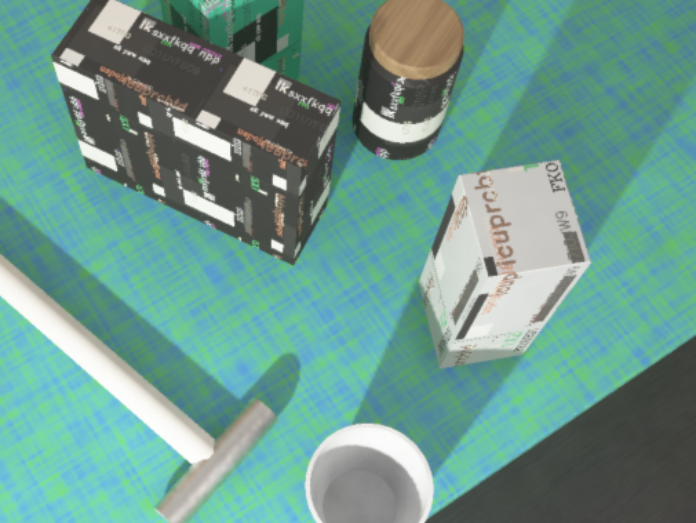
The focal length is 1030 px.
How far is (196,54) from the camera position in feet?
2.394

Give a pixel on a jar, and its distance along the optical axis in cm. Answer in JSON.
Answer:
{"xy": [407, 75], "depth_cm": 78.0}

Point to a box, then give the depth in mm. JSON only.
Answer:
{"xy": [500, 262], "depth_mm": 659}

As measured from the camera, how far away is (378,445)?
29.16 inches

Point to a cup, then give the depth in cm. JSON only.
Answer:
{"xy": [370, 487], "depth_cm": 77.9}

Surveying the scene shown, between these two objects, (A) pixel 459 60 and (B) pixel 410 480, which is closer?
(B) pixel 410 480

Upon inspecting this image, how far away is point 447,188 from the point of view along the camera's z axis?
0.891 metres

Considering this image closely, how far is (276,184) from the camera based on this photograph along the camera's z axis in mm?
735

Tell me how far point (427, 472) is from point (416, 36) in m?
0.323

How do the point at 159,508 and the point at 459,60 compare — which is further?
the point at 459,60

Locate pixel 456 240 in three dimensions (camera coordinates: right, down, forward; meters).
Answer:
(0.075, -0.014, 0.713)

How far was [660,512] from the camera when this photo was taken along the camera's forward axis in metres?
1.438

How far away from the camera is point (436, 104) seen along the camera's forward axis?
82.2 centimetres

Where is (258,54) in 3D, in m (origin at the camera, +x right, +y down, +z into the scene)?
(-0.073, -0.168, 0.841)

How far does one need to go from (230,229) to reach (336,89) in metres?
0.172

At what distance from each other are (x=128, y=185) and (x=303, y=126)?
0.711 feet

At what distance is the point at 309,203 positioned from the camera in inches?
31.04

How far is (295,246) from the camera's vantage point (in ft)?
2.675

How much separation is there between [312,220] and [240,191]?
8.4 centimetres
